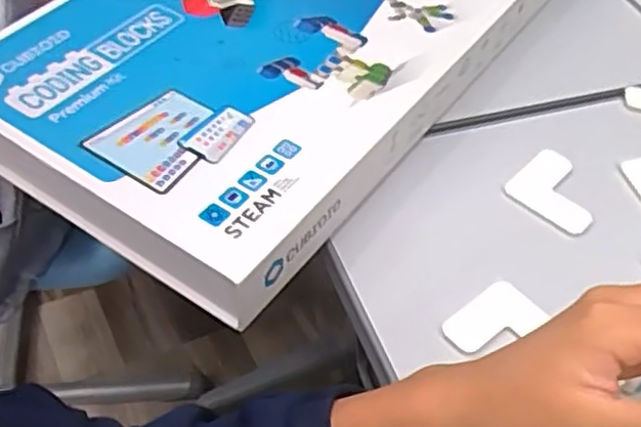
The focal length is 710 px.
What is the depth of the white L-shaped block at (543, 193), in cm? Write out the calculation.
Edges: (514, 175), (592, 224)
True span ≈ 7.2 cm
Apparent span = √((592 − 514)² + (224 − 175)²) = 92 px
Distance from the camera = focal length × true span ÷ apparent span = 710 × 7.2 ÷ 92 = 55.6 cm
